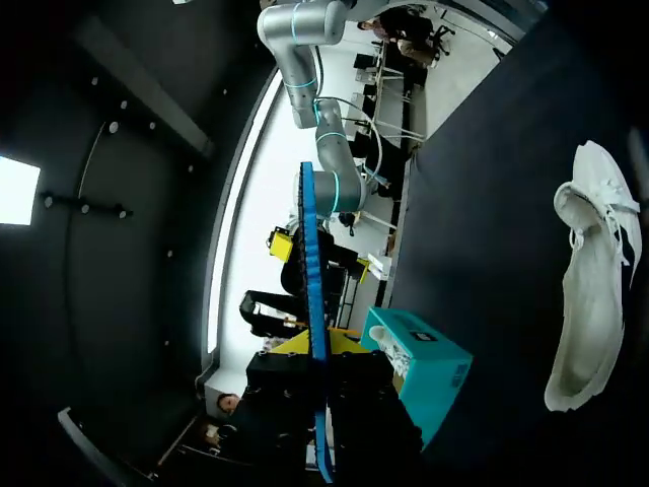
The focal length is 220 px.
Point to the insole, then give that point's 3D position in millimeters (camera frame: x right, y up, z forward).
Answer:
[313,303], at (-4, -23, 86)

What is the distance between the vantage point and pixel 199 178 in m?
2.834

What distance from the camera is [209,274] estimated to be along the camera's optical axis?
2820mm

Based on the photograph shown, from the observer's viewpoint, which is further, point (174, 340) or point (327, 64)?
point (327, 64)

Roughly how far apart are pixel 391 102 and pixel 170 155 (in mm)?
3810

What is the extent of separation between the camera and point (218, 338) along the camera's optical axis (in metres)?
3.219

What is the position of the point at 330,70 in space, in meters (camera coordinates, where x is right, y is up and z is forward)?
(0.147, 3.584, 3.212)

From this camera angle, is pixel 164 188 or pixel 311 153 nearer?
pixel 164 188

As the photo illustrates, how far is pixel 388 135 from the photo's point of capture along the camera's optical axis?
2988mm

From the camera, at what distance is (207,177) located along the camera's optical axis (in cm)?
285.1

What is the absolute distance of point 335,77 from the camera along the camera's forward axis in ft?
10.546

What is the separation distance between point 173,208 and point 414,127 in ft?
13.168

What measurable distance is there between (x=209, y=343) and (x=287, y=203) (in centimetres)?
254.1

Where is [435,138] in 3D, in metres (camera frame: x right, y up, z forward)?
(0.409, 0.399, 0.624)

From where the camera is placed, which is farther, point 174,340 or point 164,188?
point 174,340

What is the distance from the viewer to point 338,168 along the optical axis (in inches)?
18.10

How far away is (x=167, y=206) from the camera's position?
2.405 m

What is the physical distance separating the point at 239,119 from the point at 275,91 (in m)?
0.904
